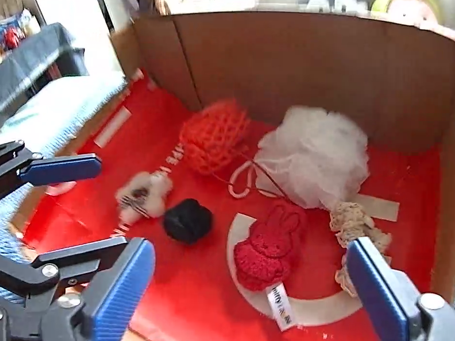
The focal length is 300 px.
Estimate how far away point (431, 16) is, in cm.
119.6
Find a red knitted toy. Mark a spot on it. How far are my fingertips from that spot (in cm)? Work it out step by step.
Where the fingertips would meet: pixel (251, 244), depth ≈ 12.9 cm
Red knitted toy: pixel (265, 253), depth ≈ 20.3 cm
Ahead = object depth - fingertip depth = 20.3 - 12.9 = 7.4 cm
Right of the fingertips ≈ 1.1 cm
Down from the fingertips ≈ 2.8 cm
Total distance = √(ahead² + right² + down²) = √(7.4² + 1.1² + 2.8²) = 8.0 cm
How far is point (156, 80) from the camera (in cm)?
36.3
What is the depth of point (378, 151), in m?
0.285
